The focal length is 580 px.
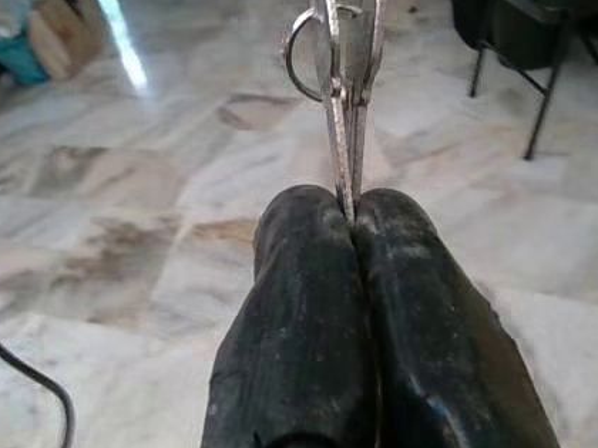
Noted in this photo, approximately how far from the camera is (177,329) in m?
1.260

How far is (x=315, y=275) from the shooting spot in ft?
0.217

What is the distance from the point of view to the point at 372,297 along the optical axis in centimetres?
6.6

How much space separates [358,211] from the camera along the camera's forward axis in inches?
3.49

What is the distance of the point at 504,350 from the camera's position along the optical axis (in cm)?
6.4

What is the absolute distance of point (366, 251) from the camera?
7.2cm

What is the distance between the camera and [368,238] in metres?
0.074

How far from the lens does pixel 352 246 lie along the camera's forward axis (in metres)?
0.074

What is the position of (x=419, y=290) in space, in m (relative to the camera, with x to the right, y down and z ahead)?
(0.014, 0.007, 0.063)

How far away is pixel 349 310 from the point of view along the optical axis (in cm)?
6.3

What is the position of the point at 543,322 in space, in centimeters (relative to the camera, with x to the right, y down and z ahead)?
(46.2, 18.5, 105.0)
